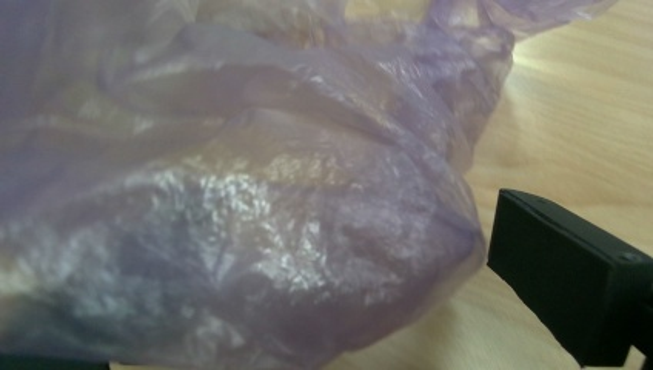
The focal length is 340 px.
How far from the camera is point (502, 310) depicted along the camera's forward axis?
113mm

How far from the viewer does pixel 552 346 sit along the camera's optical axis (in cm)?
10.7

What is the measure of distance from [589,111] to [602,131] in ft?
0.052

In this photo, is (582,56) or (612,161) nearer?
(612,161)

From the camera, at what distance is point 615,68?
216 mm

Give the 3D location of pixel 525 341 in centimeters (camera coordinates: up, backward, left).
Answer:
(-5.0, -10.6, -6.5)

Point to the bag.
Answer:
[247,201]

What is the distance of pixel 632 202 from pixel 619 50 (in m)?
0.142

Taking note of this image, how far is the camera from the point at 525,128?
7.05 inches

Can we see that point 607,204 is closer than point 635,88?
Yes

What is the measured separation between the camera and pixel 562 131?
17.9 centimetres

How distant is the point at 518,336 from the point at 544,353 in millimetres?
17

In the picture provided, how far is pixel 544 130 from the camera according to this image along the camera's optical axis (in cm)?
17.8

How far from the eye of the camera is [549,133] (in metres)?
0.178

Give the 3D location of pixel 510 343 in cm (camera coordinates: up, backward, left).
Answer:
(-4.9, -10.4, -5.8)

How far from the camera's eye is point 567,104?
0.192 metres

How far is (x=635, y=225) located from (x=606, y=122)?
6.8cm
